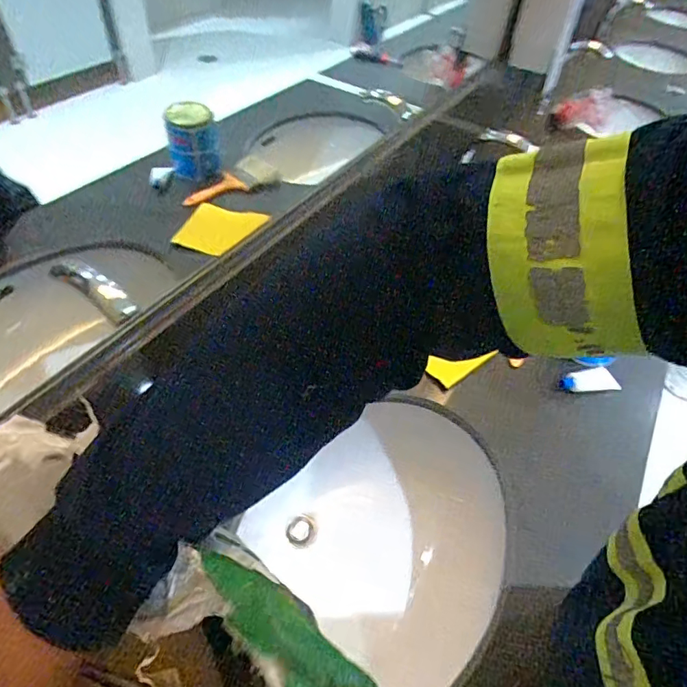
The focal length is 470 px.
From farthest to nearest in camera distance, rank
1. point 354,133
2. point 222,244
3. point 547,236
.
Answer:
point 354,133 > point 222,244 > point 547,236

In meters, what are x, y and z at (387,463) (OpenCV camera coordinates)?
(0.075, 0.202, 0.803)

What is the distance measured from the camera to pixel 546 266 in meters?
0.180

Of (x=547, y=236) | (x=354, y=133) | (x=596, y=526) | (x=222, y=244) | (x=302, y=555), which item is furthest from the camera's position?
(x=354, y=133)

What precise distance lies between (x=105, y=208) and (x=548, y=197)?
100.8 cm

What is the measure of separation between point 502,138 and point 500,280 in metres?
0.946

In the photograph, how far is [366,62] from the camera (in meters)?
1.461

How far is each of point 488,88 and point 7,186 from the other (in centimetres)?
104.8

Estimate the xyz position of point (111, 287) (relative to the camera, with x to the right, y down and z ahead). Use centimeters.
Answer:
(-30.2, -7.3, 61.9)

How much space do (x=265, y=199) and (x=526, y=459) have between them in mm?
765

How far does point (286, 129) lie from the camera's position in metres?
1.338

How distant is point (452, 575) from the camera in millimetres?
759

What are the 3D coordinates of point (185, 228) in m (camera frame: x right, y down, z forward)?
(-0.294, -0.214, 0.884)

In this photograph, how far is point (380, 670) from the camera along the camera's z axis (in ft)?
2.233

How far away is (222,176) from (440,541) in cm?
84.9

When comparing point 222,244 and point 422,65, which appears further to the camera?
point 422,65

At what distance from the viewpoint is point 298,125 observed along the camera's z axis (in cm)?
132.1

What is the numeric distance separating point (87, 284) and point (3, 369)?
0.425 meters

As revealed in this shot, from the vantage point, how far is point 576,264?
0.576ft

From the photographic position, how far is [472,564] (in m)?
0.768

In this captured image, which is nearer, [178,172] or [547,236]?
[547,236]

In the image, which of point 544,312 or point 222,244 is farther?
point 222,244

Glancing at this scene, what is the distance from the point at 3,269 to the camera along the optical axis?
0.878 metres
